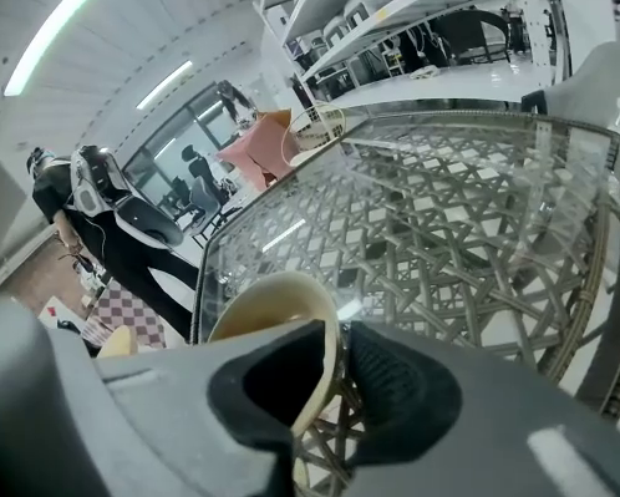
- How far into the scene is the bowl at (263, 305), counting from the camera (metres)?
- about 0.164 m
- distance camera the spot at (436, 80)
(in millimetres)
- about 581 mm
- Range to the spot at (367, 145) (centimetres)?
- about 37.6 cm
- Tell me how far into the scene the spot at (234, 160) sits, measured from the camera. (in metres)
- about 1.556 m
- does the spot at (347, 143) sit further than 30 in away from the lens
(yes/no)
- no
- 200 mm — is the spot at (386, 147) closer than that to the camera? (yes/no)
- no
